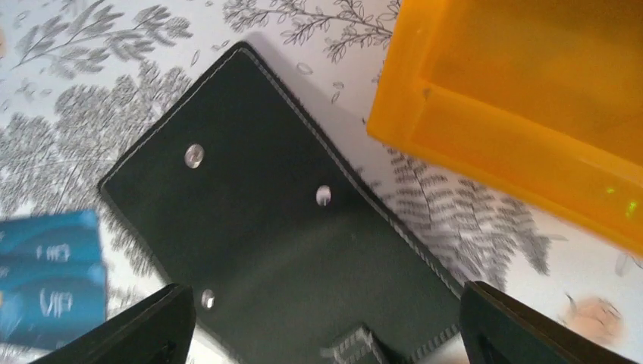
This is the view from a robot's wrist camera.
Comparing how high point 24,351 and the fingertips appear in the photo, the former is lower.
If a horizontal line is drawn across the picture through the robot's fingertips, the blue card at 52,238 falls above it.
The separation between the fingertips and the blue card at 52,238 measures 17.4cm.
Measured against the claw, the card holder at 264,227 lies left.
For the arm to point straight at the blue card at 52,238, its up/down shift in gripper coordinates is 3.2cm down.
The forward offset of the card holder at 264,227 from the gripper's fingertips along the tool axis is 5.1cm.
